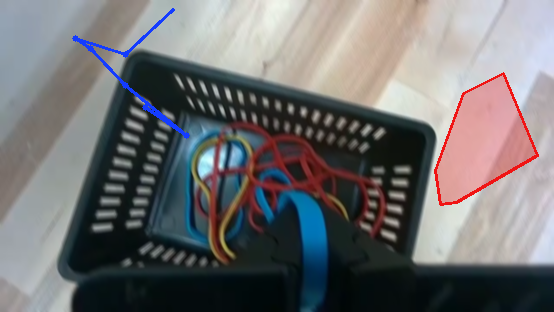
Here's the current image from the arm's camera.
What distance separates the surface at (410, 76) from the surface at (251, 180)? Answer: About 5.1 in.
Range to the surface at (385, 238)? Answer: About 5.7 in.
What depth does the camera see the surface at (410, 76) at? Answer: About 7.6 in.
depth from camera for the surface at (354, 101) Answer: About 7.5 in.
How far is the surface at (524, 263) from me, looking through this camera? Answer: About 7.0 in.
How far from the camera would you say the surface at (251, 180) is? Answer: About 6.6 in.
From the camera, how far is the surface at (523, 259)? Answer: About 7.1 in.
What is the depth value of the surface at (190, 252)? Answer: About 6.8 in.
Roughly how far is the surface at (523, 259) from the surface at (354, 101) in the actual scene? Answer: About 5.9 in.
